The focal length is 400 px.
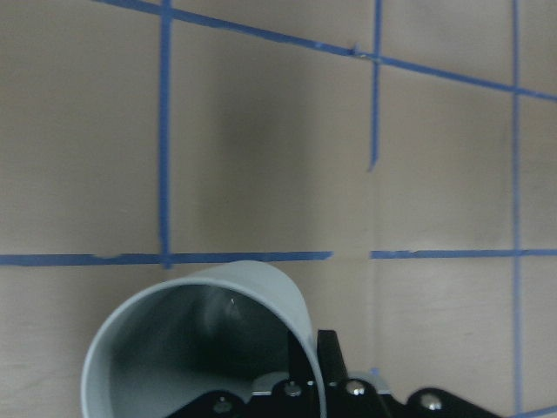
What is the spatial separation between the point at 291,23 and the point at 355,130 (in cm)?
12.7

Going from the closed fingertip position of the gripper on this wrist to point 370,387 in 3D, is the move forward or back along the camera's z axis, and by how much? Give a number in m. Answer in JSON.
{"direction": "back", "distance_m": 0.045}

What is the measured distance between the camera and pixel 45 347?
0.357 m

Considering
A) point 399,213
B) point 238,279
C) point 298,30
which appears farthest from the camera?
point 399,213

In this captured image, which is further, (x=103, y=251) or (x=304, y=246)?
(x=304, y=246)

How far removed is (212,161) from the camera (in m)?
0.391

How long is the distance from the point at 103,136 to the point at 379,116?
27.8 centimetres

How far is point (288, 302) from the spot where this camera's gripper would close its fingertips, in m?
0.022

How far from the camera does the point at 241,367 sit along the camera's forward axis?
0.706ft

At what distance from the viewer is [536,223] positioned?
484 millimetres

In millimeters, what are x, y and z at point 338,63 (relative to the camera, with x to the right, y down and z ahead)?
(59, -152, 422)

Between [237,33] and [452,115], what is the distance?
25.2 centimetres

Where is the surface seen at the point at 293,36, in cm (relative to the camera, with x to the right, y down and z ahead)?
(1.2, -17.5, 41.0)

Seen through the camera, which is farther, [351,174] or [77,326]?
[351,174]

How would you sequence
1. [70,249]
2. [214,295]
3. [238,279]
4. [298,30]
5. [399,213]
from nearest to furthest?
1. [238,279]
2. [214,295]
3. [70,249]
4. [298,30]
5. [399,213]

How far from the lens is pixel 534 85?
0.482m

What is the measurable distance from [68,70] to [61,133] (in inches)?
2.26

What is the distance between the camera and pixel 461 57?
1.501 feet

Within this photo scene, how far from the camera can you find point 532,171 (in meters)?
0.482

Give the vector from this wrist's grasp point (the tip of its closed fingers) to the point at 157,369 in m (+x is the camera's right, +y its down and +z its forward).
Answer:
(-0.066, 0.011, 0.014)

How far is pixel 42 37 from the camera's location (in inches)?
13.96

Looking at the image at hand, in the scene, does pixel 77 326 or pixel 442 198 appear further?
pixel 442 198

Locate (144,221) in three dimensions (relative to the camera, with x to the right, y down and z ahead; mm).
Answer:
(-129, 12, 377)

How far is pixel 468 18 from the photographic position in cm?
45.9

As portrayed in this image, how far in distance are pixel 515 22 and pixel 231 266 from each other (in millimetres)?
478

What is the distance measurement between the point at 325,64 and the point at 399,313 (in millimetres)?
279

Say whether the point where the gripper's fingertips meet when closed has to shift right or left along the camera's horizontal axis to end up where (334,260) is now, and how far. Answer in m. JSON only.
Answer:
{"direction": "right", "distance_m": 0.043}
